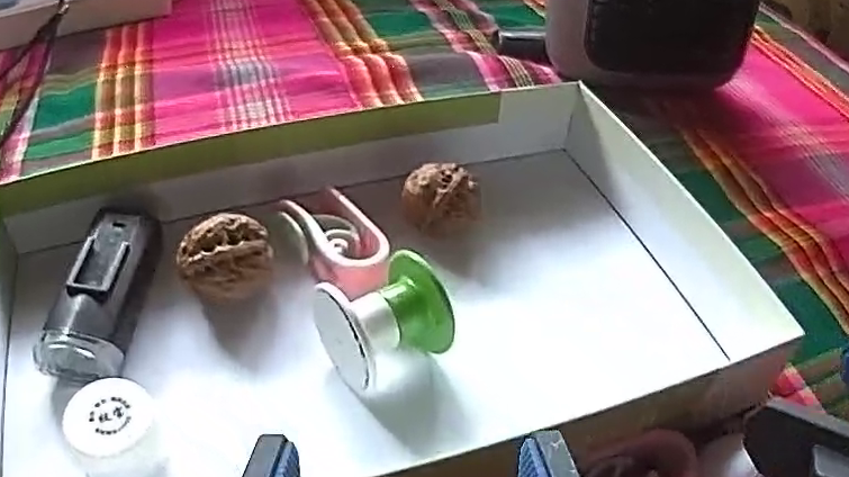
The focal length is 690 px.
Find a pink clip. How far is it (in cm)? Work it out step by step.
Pixel: (349, 254)
Opposite edges: (307, 256), (374, 223)
Size in pixels = √((374 - 307)² + (256 - 223)²) = 75 px
Real size ≈ 2.5 cm
Distance from the camera = focal length × real size / size in pixels = 690 × 2.5 / 75 = 23.0 cm
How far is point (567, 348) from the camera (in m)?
0.220
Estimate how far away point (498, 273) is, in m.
0.243
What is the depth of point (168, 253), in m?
0.243
